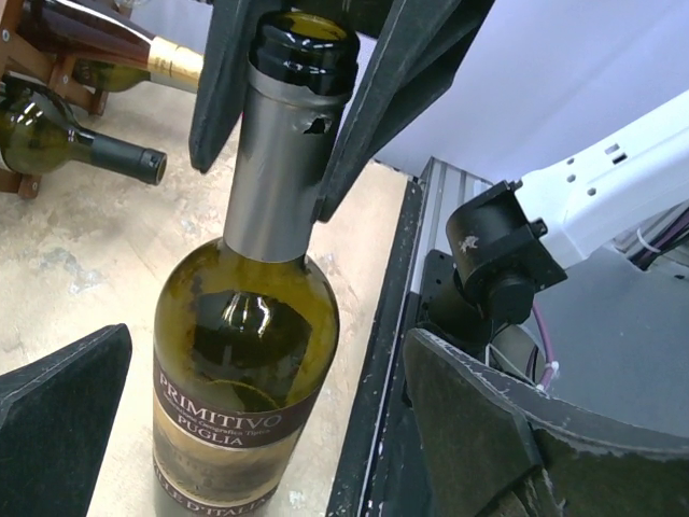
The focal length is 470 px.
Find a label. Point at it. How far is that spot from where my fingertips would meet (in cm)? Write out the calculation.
Where the fingertips would meet: pixel (266, 337), depth ≈ 14.8 cm
Label: pixel (234, 430), depth ≈ 17.4 cm
Forward = object depth - fingertip depth = 17.4 - 14.8 = 2.6 cm
Right of the fingertips ≈ -1.3 cm
Down from the fingertips ≈ 3.9 cm
Distance = √(forward² + right² + down²) = √(2.6² + (-1.3)² + 3.9²) = 4.9 cm
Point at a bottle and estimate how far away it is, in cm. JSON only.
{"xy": [247, 327], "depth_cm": 15.9}
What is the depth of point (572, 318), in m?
0.512
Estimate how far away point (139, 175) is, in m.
0.386
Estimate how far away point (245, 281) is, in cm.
15.8
